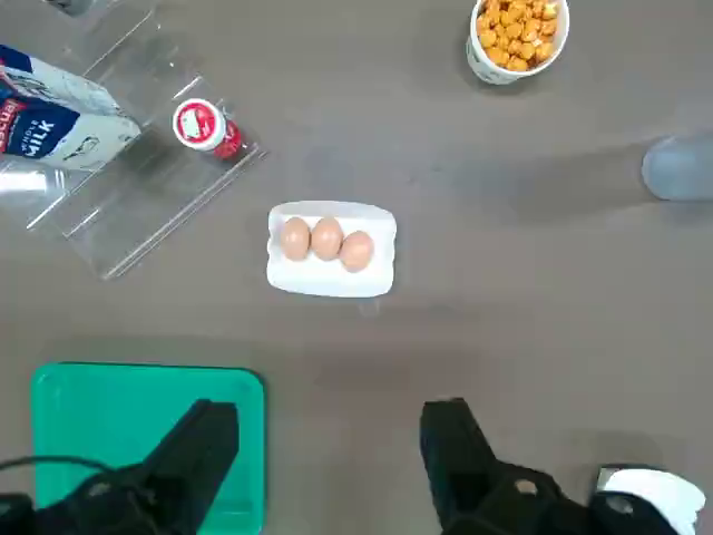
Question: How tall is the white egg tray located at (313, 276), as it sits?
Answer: 1.6 centimeters

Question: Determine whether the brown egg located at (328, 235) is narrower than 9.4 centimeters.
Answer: yes

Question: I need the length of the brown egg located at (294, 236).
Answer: 5.6 centimeters

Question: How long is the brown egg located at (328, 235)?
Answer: 5.7 centimeters

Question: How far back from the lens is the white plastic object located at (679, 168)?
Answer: 54.5 centimeters

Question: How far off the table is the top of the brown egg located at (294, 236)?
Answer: 3.8 centimeters

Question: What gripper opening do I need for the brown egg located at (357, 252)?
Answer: 5.0 centimeters

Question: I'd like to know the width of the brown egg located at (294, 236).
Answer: 3.9 centimeters

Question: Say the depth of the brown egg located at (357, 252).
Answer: 57.5 centimeters

